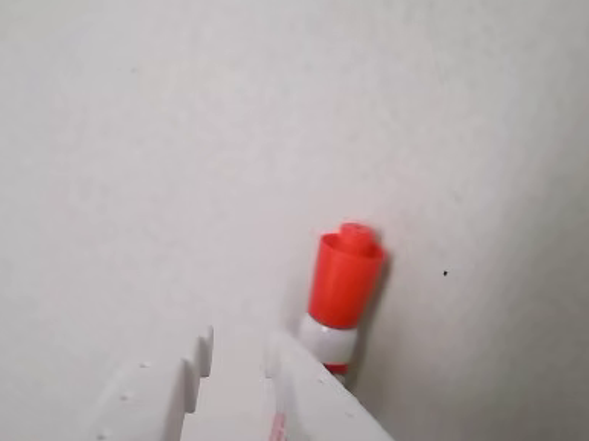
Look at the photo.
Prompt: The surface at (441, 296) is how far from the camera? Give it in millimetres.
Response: About 171 mm

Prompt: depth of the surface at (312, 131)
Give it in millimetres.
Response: About 158 mm

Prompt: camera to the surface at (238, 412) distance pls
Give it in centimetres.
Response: About 19.0 cm

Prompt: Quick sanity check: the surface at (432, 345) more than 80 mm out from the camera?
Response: Yes

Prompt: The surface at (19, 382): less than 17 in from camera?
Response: Yes

